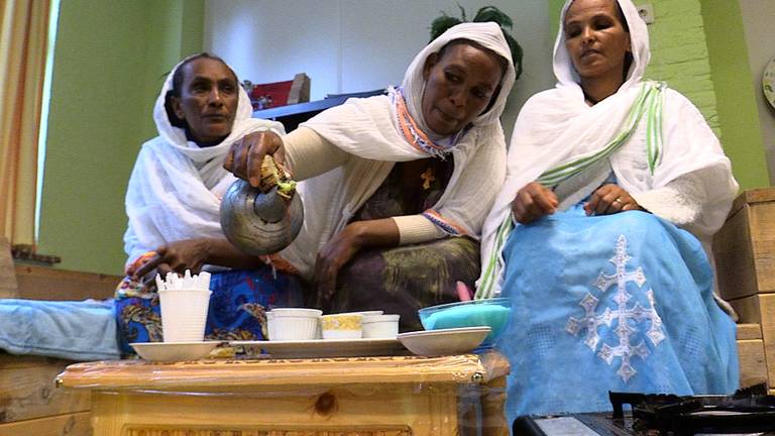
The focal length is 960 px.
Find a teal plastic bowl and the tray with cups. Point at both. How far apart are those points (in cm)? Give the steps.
Teal plastic bowl: pixel (469, 316), depth ~ 193.8 cm
Tray with cups: pixel (326, 334), depth ~ 202.2 cm
Gap in the image plane ~ 29.9 cm
Depth gap = 202.2 - 193.8 = 8.4 cm
Straight-line distance = sqrt(gap in the image plane**2 + depth gap**2) = sqrt(29.9**2 + 8.4**2) = 31.1 cm
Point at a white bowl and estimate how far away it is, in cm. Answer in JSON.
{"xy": [444, 340], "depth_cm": 177.8}
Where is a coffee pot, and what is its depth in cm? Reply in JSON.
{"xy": [262, 212], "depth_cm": 233.3}
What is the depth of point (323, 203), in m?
3.083
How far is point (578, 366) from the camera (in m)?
2.428
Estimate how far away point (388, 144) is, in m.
2.941
